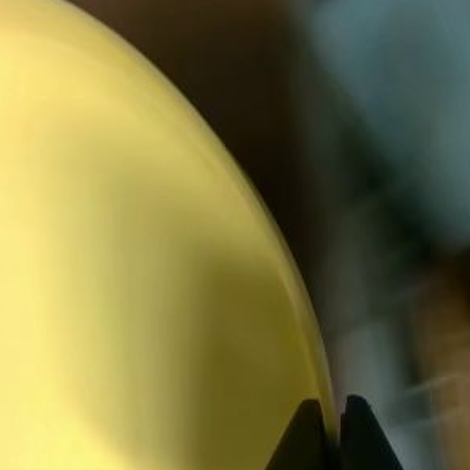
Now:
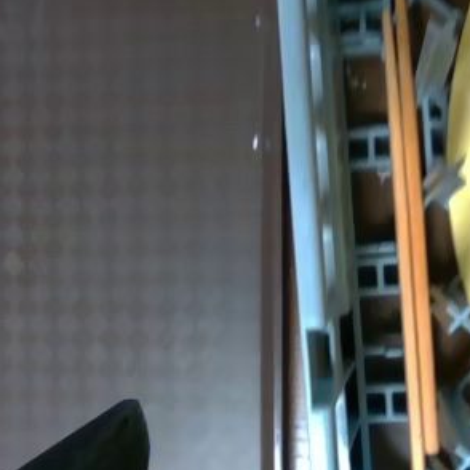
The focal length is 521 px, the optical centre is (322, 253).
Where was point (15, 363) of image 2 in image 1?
out of view
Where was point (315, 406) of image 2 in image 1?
out of view
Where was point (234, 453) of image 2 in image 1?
out of view
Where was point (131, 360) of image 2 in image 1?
out of view
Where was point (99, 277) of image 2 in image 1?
out of view
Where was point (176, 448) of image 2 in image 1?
out of view
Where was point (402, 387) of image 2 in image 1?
out of view
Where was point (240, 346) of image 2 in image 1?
out of view
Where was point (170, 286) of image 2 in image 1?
out of view
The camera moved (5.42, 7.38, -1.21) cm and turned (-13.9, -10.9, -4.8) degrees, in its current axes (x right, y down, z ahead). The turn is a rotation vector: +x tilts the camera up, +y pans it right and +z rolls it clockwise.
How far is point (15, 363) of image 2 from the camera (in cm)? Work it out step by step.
Same point in image 1: out of view, so can't triangulate
Depth: about 31.1 cm
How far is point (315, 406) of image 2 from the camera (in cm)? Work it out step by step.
Same point in image 1: out of view, so can't triangulate
Depth: about 19.1 cm
